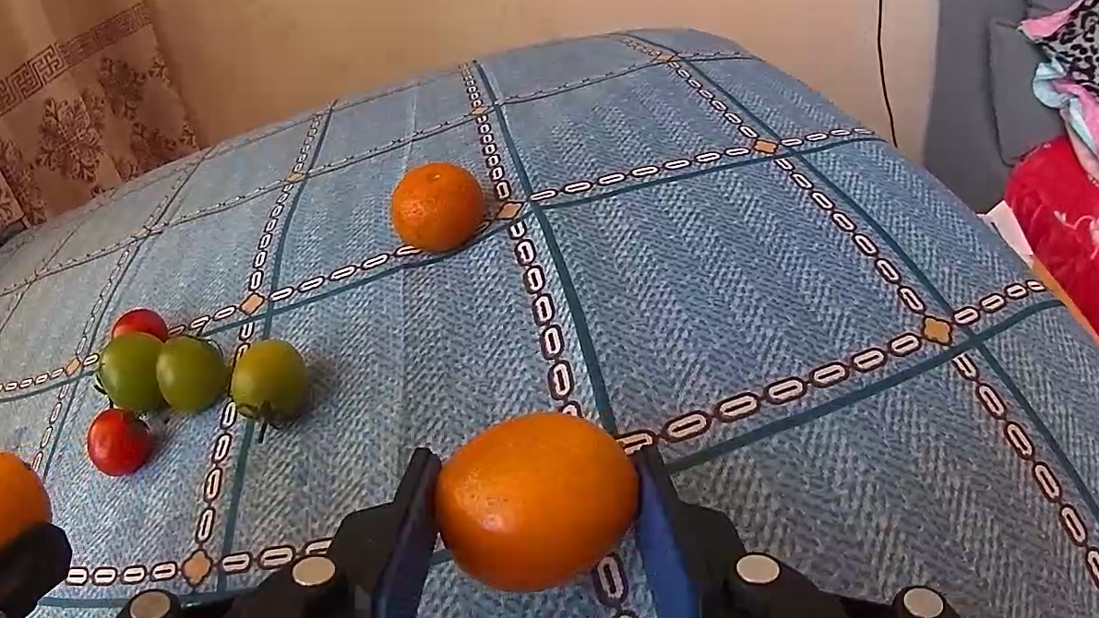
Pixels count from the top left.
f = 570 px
Prompt: Which fits the blank to make this true, farther from or closer to: 'the orange located at (532, 501) is ___ the camera than the green tomato located at (189, 368)'?
a: farther from
b: closer to
Response: b

Prompt: Suppose the orange located at (532, 501) is dragged straight away from the red tomato located at (117, 443). Which way does it move in the camera's view, right or left?
a: left
b: right
Response: b

Prompt: If the camera wanted to lean toward the green tomato located at (189, 368), which way would it lean, left or right?
a: left
b: right
Response: a

Prompt: Which horizontal direction in the camera image points from the green tomato located at (189, 368) toward the orange located at (532, 501): left or right?
a: left
b: right
Response: b

